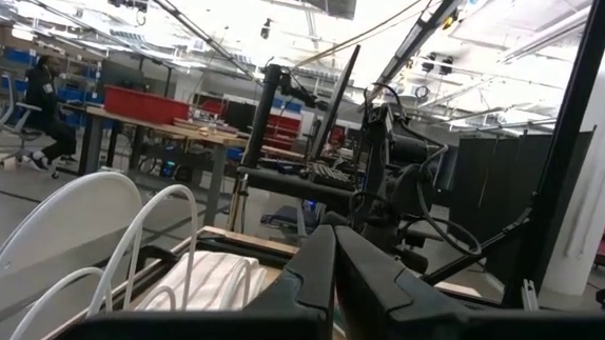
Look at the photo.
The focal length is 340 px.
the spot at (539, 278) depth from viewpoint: 752 millimetres
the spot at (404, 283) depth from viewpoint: 67 millimetres
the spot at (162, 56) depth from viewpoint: 5025 millimetres
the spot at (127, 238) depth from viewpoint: 211 millimetres
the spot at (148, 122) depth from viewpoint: 2730 millimetres
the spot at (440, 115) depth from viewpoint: 5083 millimetres
